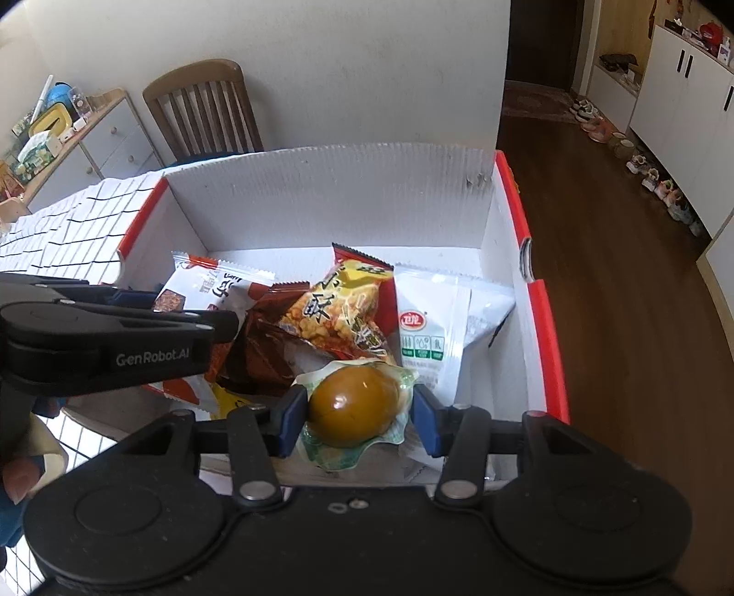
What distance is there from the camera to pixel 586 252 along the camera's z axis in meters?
1.20

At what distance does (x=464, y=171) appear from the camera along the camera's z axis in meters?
0.23

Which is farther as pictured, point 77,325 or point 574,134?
point 574,134

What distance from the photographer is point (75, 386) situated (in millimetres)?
72

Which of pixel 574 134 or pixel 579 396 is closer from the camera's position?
pixel 579 396

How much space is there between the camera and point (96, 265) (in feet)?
1.19

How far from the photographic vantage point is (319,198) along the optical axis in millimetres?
267

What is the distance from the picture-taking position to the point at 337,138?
108.2 centimetres

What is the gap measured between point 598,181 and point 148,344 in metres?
2.04

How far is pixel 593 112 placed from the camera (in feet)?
5.43

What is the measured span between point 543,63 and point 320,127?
214.0cm

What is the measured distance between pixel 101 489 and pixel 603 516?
0.09 meters

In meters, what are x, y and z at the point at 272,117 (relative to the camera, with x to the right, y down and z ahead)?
(-0.301, -0.668, 1.003)

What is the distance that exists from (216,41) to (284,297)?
103.6 centimetres

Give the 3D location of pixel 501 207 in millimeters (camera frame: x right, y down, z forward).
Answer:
(95, -72, 210)

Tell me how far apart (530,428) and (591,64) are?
291.0 centimetres

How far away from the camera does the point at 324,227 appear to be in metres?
0.29

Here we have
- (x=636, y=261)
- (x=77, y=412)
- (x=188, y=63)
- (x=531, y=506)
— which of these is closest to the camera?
(x=531, y=506)

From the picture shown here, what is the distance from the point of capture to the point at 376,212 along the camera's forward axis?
0.900 feet

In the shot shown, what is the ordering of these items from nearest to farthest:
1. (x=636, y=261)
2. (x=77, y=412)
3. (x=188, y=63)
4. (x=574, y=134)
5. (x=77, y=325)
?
(x=77, y=325)
(x=77, y=412)
(x=188, y=63)
(x=636, y=261)
(x=574, y=134)

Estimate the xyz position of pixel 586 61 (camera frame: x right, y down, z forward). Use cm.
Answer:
(168.4, -187.5, 158.6)

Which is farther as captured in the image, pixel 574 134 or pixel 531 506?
pixel 574 134

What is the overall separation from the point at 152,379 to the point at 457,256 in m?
0.26
